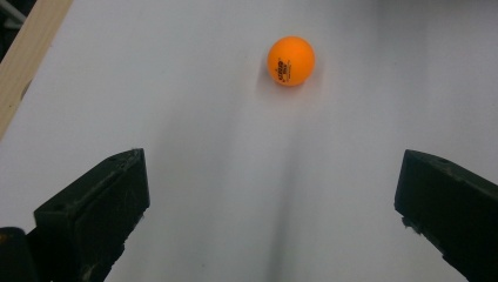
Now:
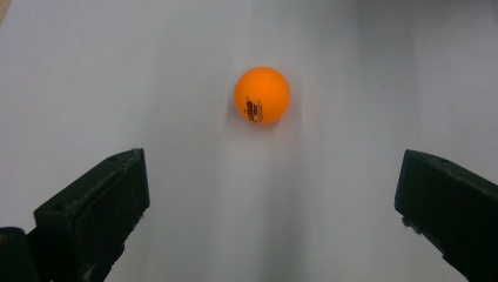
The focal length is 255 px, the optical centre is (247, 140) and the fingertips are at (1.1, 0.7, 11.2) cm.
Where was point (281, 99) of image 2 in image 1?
[307, 62]
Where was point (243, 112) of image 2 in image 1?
[274, 71]
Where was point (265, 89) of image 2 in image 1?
[294, 52]
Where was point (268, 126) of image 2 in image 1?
[293, 90]
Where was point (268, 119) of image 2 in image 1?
[294, 79]
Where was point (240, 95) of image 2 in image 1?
[272, 57]
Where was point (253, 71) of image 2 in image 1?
[285, 38]
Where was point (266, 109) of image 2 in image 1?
[293, 69]
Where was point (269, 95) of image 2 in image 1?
[297, 58]
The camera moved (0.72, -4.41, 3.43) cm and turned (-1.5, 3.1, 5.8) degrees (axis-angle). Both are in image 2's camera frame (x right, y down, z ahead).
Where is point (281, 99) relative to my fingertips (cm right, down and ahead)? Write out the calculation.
Same point in image 1: (307, 62)
Lens distortion: small
With the camera's turn undone = (307, 62) rotated by (1.5, -3.1, -5.8) degrees = (285, 51)
Shift in y = 51 − 99 = -48 px
Pixels from centre = 51 − 140 = -89 px
Depth = (focal length × move down − pixels from centre × move ahead) ÷ shift = (255 × (-4.41) − (-89) × 3.43) ÷ (-48) = (-1124.55 − (-305.27)) ÷ (-48) = -819.28 ÷ (-48) = 17.1 cm
Right of the camera = (x − centre x) × depth ÷ focal length = (281 − 247) × 17.1 ÷ 255 = 2.3 cm
Down from the camera = (y − centre y) × depth ÷ focal length = (99 − 140) × 17.1 ÷ 255 = -2.7 cm
Offset = (right, down, depth) − fingertips = (2.3, -2.7, 17.1) − (1.1, 0.7, 11.2) = (1.2, -3.4, 5.9) cm
Between the fingers? no
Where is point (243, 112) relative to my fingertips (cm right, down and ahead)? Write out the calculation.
Same point in image 1: (274, 71)
Lens distortion: small
With the camera's turn undone = (274, 71) rotated by (1.5, -3.1, -5.8) degrees = (253, 62)
Shift in y = 62 − 112 = -50 px
Pixels from centre = 62 − 140 = -78 px
Depth = (focal length × move down − pixels from centre × move ahead) ÷ shift = (255 × (-4.41) − (-78) × 3.43) ÷ (-50) = (-1124.55 − (-267.54)) ÷ (-50) = -857.01 ÷ (-50) = 17.1 cm
Right of the camera = (x − centre x) × depth ÷ focal length = (243 − 247) × 17.1 ÷ 255 = -0.3 cm
Down from the camera = (y − centre y) × depth ÷ focal length = (112 − 140) × 17.1 ÷ 255 = -1.9 cm
Offset = (right, down, depth) − fingertips = (-0.3, -1.9, 17.1) − (1.1, 0.7, 11.2) = (-1.4, -2.6, 5.9) cm
Between the fingers? no
